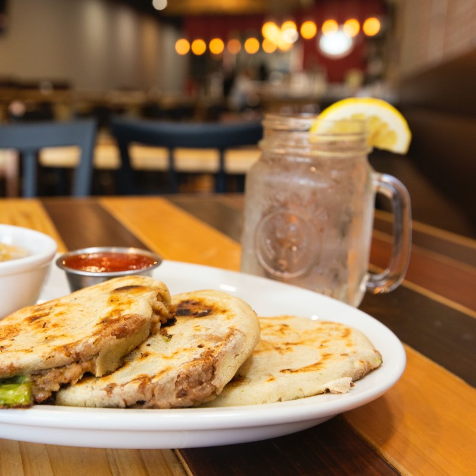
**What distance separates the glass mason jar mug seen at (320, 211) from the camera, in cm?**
about 60.5 centimeters

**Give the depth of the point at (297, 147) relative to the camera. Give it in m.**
about 0.610 meters

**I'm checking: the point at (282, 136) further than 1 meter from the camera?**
no

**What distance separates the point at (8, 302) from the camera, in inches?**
about 21.1 inches

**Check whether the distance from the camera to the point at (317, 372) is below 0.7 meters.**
yes

